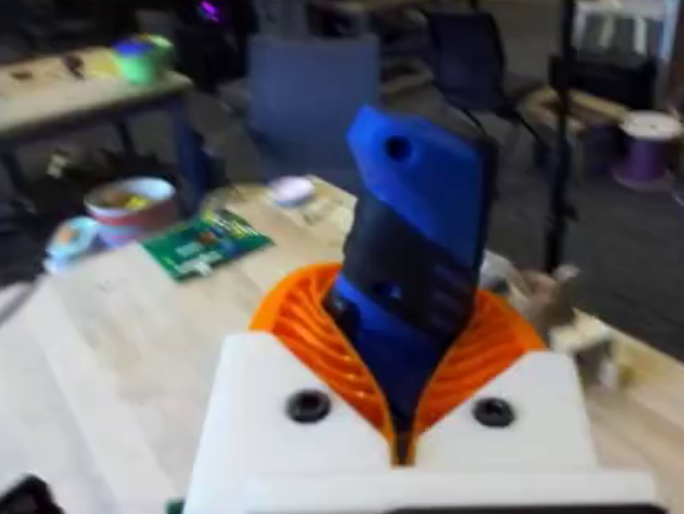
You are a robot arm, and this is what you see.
**How long would a straight line from the surface at (79, 332) to the surface at (20, 327) be (centimetres)?**
about 8.4 cm

**Does the surface at (79, 332) lie farther from the camera than the surface at (634, 105)? (Y/N)**
N

**How far away does the surface at (459, 16) sit from the point where this was shot (centimetres)?**
about 229.0 cm

**what is distance of the surface at (221, 211) to the camera
Report lengths in centimetres.**
about 102.4 cm

**Any idea how far the surface at (459, 16) is from the surface at (525, 181) (centimetres)?**
about 94.1 cm

**How far is the surface at (20, 327) from me, looking through this camera (centimetres)?**
about 79.0 cm

